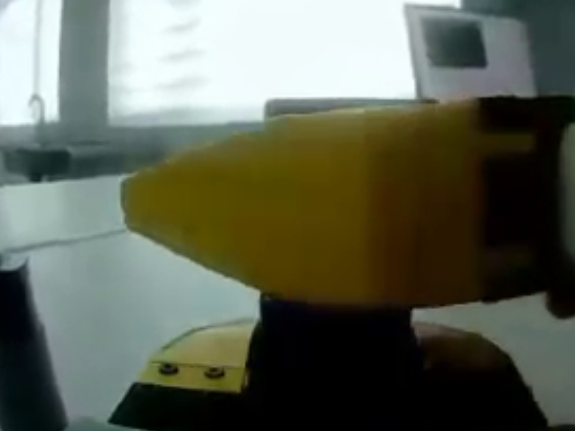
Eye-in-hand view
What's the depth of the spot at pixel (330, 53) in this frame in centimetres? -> 132.4 centimeters
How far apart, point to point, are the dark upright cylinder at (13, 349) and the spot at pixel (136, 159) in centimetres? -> 200.5 centimeters
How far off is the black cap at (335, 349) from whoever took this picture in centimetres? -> 9.0 centimeters
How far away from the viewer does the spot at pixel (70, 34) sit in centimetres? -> 226.0 centimeters
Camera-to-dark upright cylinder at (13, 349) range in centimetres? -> 13.0 centimeters
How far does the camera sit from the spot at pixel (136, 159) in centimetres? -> 201.5 centimeters
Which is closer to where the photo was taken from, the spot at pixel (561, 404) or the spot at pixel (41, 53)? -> the spot at pixel (561, 404)
